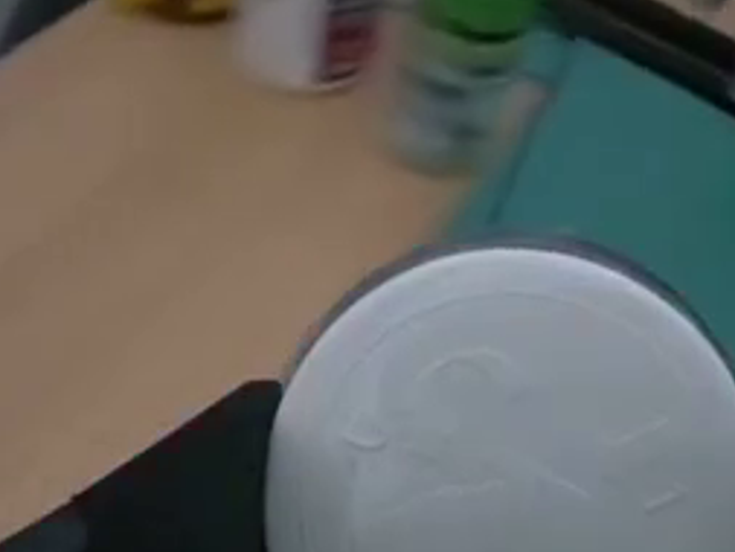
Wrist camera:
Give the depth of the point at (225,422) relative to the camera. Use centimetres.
9.5
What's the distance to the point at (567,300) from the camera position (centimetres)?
8.1
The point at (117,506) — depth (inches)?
3.0
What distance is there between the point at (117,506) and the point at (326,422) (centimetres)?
2.0
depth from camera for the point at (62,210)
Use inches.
14.2
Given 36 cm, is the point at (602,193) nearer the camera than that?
no
